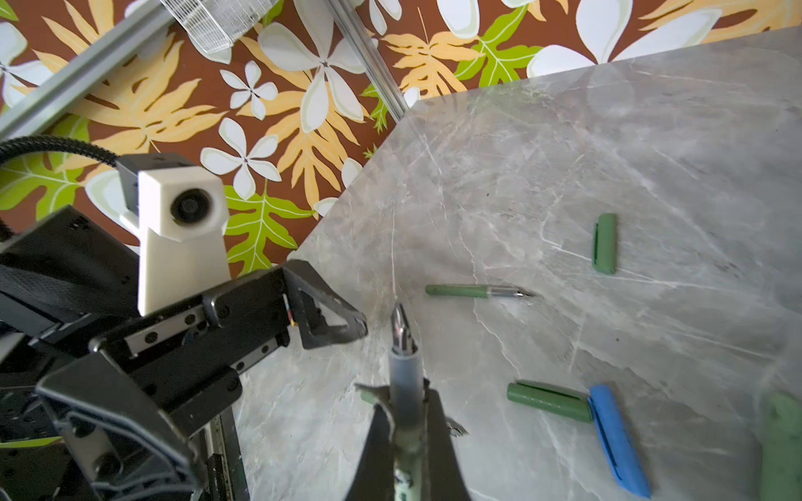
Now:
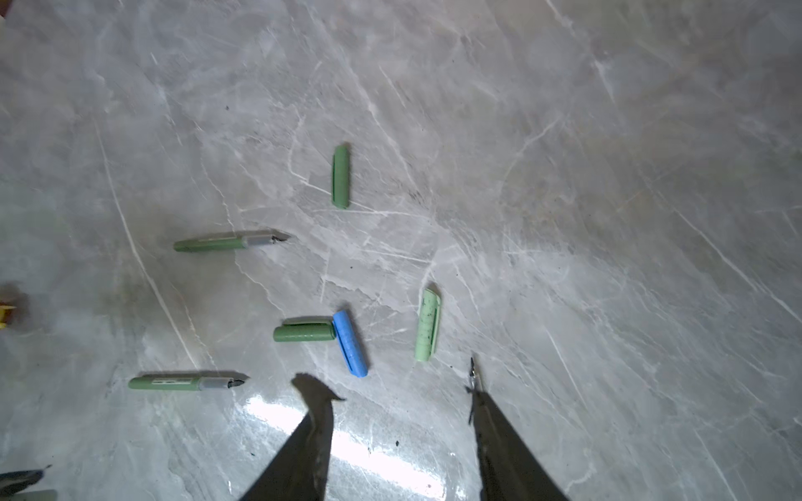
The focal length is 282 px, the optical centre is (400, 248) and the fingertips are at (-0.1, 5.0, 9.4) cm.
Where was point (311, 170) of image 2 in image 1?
[566, 238]
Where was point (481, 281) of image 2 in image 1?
out of view
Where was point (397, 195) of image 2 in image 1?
[691, 265]
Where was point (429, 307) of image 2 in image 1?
[793, 425]
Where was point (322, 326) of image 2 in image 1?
[574, 400]
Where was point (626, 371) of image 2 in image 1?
out of view
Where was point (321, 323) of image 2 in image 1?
[572, 397]
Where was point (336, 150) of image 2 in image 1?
[600, 220]
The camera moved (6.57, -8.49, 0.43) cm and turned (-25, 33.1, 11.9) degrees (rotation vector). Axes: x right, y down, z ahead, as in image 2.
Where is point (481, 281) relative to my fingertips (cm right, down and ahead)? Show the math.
Same point in image 1: out of view, so can't triangulate
Depth ≈ 25.4 cm
Right of the camera ≈ 7.3 cm
Down from the camera ≈ 2.7 cm
From the fingertips = (right, down, depth) - fingertips = (7.3, 2.7, 25.4) - (-0.1, 5.0, 9.4) = (7.4, -2.3, 16.0) cm
Between the fingers? no
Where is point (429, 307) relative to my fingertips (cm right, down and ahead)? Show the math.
Same point in image 1: (793, 425)
Lens distortion: small
Corrected for the turn = (793, 425) rotated by (25, -33.1, -11.9) degrees = (502, 213)
Parallax in y = 213 - 307 = -94 px
Pixels from centre = 213 - 248 = -35 px
Depth = (focal length × move down - pixels from centre × move ahead) / parallax = (282 × (-8.49) - (-35) × 0.43) / (-94) = (-2394.18 - (-15.05)) / (-94) = -2379.13 / (-94) = 25.3 cm
Right of the camera ≈ 2.7 cm
Down from the camera ≈ 4.9 cm
From the fingertips = (right, down, depth) - fingertips = (2.7, 4.9, 25.3) - (-0.1, 5.0, 9.4) = (2.8, -0.1, 15.9) cm
Between the fingers? no
